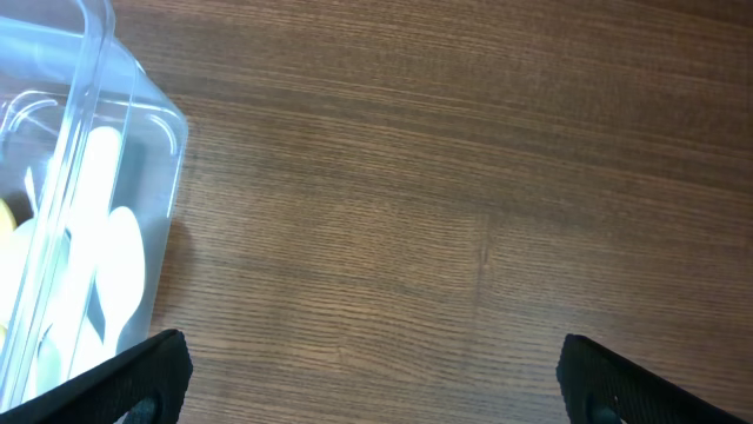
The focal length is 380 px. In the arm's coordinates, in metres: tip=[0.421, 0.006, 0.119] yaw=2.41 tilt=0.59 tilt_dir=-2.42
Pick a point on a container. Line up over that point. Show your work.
Container: at (79, 93)
Where the gripper would land: (355, 305)
Offset right in the picture ~ -0.100 m
Offset up in the picture ~ 0.080 m
Picture right, in the arm's axes = (cos(yaw), sin(yaw)) = (cos(2.41), sin(2.41)) = (-0.744, 0.668)
Picture up, in the arm's axes = (-sin(yaw), cos(yaw)) = (-0.668, -0.744)
Move = offset right * picture right + offset up * picture up = -0.100 * (-0.744, 0.668) + 0.080 * (-0.668, -0.744) = (0.021, -0.126) m
Target = tip + move = (0.421, 0.006) + (0.021, -0.126) = (0.442, -0.120) m
Length of the move = sqrt(0.021**2 + (-0.126)**2) = 0.128 m
Already lined up (within 0.02 m)? 0.128 >= 0.02, so no
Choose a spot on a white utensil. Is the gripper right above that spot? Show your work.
White utensil: at (121, 259)
Where the gripper would land: (355, 305)
Offset right in the picture ~ -0.123 m
Offset up in the picture ~ 0.025 m
Picture right, in the arm's axes = (cos(yaw), sin(yaw)) = (cos(2.41), sin(2.41)) = (-0.744, 0.668)
Picture up, in the arm's axes = (-sin(yaw), cos(yaw)) = (-0.668, -0.744)
Move = offset right * picture right + offset up * picture up = -0.123 * (-0.744, 0.668) + 0.025 * (-0.668, -0.744) = (0.075, -0.101) m
Target = tip + move = (0.421, 0.006) + (0.075, -0.101) = (0.496, -0.095) m
Length of the move = sqrt(0.075**2 + (-0.101)**2) = 0.126 m
Lined up (within 0.02 m)? 0.126 >= 0.02, so no
